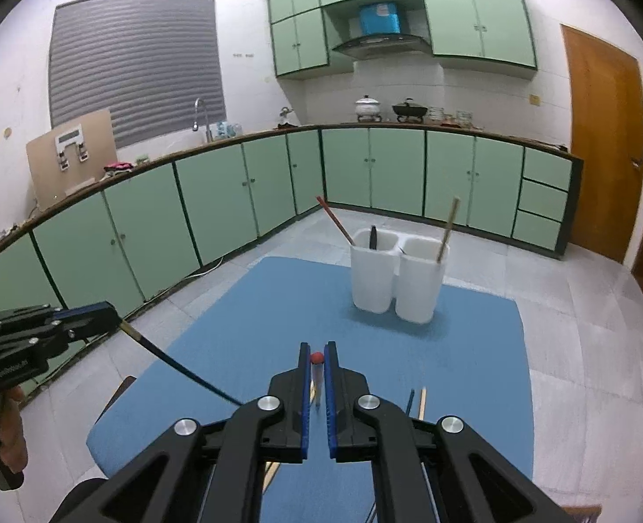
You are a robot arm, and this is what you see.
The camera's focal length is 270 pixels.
The range from the camera to the spot at 291,174 is 210.6cm.
The range from the camera to the spot at 472,193 is 174.0cm.
The range from the camera to the spot at 135,272 is 124.3cm.
The range from the camera to the spot at 132,360 is 100.8cm.
The range from the camera to the spot at 482,304 is 45.0cm.
The range from the camera to the spot at 245,297 is 53.3cm.
